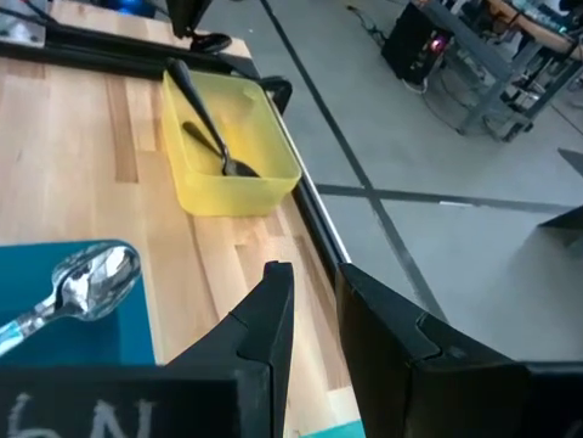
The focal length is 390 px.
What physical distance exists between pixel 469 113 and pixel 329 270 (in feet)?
10.370

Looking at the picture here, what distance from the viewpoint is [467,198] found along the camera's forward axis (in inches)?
96.81

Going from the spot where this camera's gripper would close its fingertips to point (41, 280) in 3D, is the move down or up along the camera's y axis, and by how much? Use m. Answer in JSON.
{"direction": "down", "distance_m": 0.026}

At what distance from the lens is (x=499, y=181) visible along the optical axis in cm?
279.3

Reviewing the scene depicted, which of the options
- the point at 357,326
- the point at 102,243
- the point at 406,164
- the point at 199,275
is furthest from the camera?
the point at 406,164

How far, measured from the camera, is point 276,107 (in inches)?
25.13

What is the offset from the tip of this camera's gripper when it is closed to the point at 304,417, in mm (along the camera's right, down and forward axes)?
(2, 145, 216)

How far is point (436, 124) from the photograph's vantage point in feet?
9.971

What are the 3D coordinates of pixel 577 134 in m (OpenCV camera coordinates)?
(3.010, -0.889, 4.165)

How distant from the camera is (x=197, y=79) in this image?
0.494 m

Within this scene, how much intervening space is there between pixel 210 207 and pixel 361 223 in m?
1.528

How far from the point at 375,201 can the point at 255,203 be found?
66.86 inches

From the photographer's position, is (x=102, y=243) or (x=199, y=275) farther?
(x=199, y=275)

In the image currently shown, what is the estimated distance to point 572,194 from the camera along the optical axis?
10.236 feet

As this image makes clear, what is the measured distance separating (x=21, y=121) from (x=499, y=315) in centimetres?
198.4

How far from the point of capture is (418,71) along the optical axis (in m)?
3.349

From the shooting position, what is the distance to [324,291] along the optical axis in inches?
16.60

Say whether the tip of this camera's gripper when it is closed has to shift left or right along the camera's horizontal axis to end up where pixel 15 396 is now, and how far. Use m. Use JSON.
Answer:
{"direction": "left", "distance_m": 0.034}

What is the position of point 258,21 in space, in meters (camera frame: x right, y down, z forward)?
(-0.264, -1.555, 3.094)

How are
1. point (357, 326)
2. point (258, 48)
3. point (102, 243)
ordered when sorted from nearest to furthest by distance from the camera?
point (357, 326), point (102, 243), point (258, 48)

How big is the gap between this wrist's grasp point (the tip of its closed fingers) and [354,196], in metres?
1.930

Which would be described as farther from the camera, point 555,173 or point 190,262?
point 555,173

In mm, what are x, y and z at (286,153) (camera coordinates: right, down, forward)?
(-7, -77, 466)

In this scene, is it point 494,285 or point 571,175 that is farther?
point 571,175

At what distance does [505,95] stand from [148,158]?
365.2cm

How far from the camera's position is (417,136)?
2.771 metres

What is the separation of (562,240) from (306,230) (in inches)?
108.08
